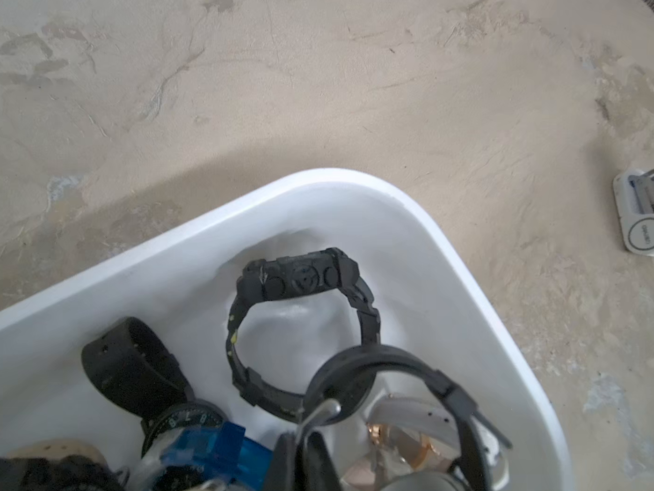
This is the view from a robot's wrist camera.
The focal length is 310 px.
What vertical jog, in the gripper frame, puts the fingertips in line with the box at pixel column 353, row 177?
up by 2.4 in
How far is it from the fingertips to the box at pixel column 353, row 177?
~3.7 in
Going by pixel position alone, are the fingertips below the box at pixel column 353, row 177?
yes
